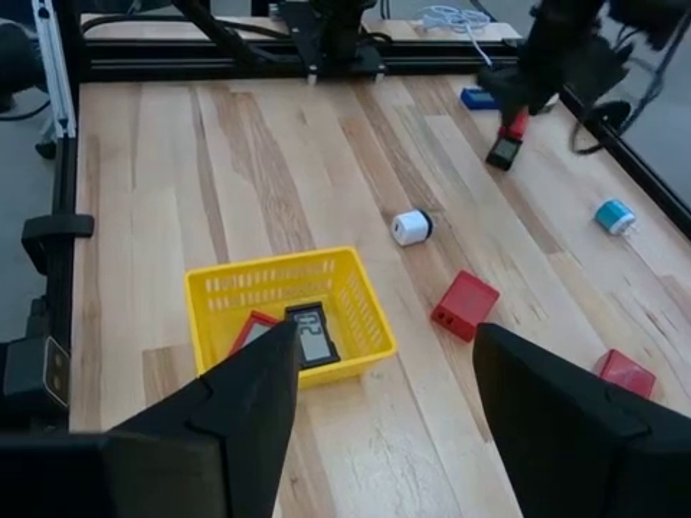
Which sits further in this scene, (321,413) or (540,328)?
(540,328)

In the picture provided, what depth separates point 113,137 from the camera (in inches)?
21.76

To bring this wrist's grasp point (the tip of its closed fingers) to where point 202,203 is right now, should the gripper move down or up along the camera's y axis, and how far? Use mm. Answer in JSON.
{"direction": "up", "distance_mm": 80}

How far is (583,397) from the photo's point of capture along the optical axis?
0.223 ft

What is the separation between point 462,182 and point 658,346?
0.945ft

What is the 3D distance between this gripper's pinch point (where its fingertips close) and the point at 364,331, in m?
0.307

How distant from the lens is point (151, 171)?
1.732 feet

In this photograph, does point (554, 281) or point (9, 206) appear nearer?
point (554, 281)

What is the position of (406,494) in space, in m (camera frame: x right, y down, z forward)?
(0.047, 0.182, 0.357)

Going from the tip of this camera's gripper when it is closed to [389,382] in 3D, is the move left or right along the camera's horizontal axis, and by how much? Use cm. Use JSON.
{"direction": "right", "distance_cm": 2.8}

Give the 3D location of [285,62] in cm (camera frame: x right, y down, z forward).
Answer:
(-8.6, -28.4, 67.3)

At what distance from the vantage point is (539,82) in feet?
1.760

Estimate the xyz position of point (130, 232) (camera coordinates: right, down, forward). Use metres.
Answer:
(-0.218, -0.027, 0.470)

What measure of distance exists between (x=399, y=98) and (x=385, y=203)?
0.766ft

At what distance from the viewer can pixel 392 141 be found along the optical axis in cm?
63.6

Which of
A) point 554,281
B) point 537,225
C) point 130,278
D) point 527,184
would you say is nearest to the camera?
point 130,278

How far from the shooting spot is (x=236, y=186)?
535mm

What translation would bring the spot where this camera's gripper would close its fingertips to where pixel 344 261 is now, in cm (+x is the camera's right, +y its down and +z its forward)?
(-1.1, -1.7, 32.2)

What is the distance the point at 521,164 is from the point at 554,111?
6.94 inches

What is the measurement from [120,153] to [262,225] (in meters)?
0.195

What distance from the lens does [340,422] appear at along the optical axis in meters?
0.384

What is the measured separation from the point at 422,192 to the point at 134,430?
0.547 m

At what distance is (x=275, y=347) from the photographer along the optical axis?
88 millimetres

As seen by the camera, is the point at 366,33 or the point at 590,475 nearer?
the point at 590,475

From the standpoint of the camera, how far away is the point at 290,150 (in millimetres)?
588

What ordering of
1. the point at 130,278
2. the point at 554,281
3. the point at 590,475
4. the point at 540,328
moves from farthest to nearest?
1. the point at 554,281
2. the point at 540,328
3. the point at 130,278
4. the point at 590,475

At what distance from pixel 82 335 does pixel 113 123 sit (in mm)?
295
